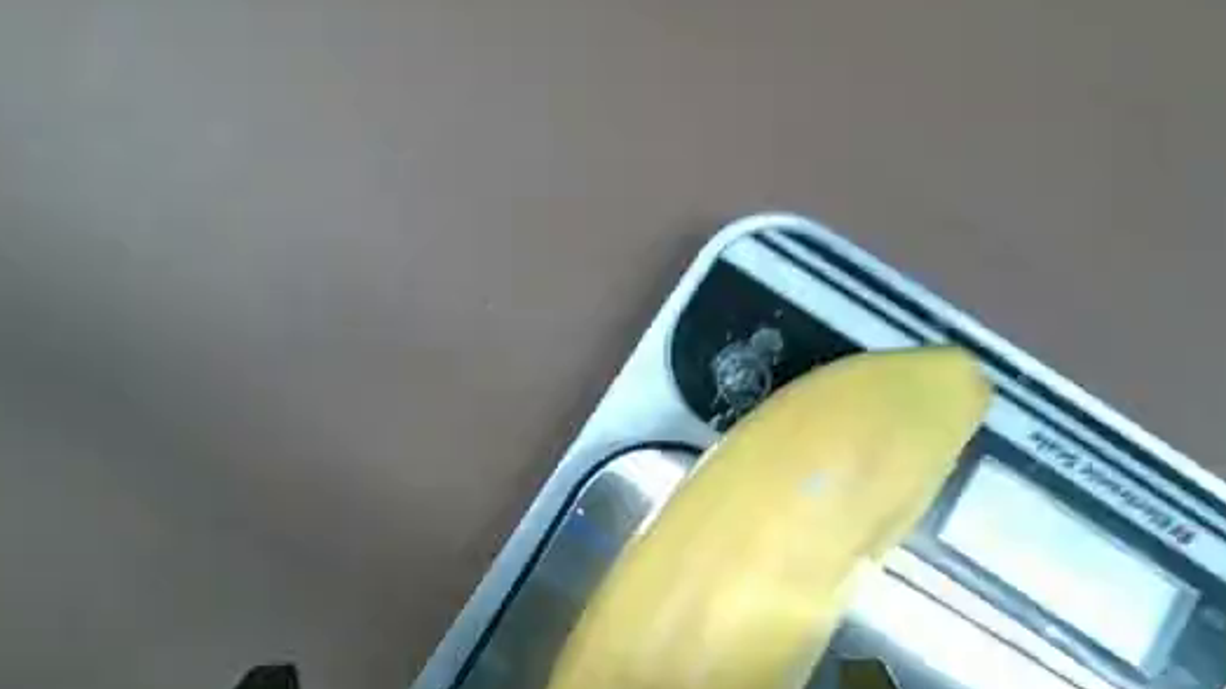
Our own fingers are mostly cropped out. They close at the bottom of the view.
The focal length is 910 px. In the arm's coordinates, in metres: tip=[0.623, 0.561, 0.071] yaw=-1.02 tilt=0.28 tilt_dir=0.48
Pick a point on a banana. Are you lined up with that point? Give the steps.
Banana: at (727, 652)
Where the gripper would land: (576, 668)
Offset right in the image ≈ 0.025 m
Offset up in the image ≈ 0.003 m
Image right, in the arm's axes = (cos(yaw), sin(yaw)) = (cos(-1.02), sin(-1.02)) = (0.523, -0.852)
Image up, in the arm's axes = (-sin(yaw), cos(yaw)) = (0.852, 0.523)
Move = offset right × image right + offset up × image up = 0.025 × (0.523, -0.852) + 0.003 × (0.852, 0.523) = (0.016, -0.020) m
Target = tip + move = (0.623, 0.561) + (0.016, -0.020) = (0.639, 0.541) m
Length of the move = √(0.016² + (-0.020)²) = 0.026 m
Lined up (within 0.02 m)? 0.026 ≥ 0.02, so no
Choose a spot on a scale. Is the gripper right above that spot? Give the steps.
Scale: at (1049, 570)
Where the gripper would land: (576, 668)
Offset right in the image ≈ 0.098 m
Offset up in the image ≈ 0.014 m
Image right, in the arm's axes = (cos(yaw), sin(yaw)) = (cos(-1.02), sin(-1.02)) = (0.523, -0.852)
Image up, in the arm's axes = (-sin(yaw), cos(yaw)) = (0.852, 0.523)
Move = offset right × image right + offset up × image up = 0.098 × (0.523, -0.852) + 0.014 × (0.852, 0.523) = (0.063, -0.076) m
Target = tip + move = (0.623, 0.561) + (0.063, -0.076) = (0.686, 0.485) m
Length of the move = √(0.063² + (-0.076)²) = 0.099 m
Lined up (within 0.02 m)? 0.099 ≥ 0.02, so no
